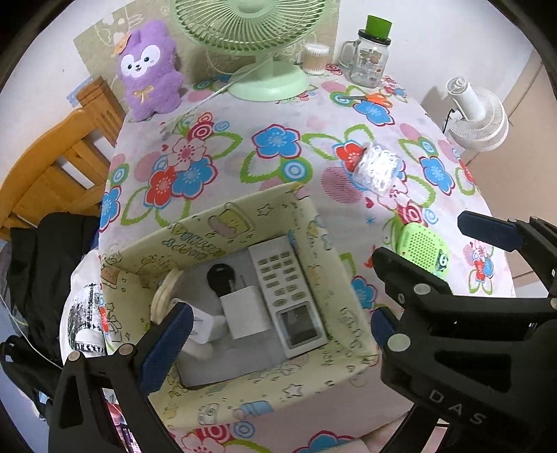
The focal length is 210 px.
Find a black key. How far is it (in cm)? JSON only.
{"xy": [219, 277], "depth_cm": 23.0}
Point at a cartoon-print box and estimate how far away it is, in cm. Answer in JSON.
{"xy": [244, 223], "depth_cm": 18.2}
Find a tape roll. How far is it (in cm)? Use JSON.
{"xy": [164, 296], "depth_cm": 15.7}
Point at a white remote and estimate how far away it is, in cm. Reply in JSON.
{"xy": [285, 289], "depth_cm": 20.8}
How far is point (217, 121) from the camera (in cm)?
32.4
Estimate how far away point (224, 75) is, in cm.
37.8
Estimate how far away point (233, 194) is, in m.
0.28
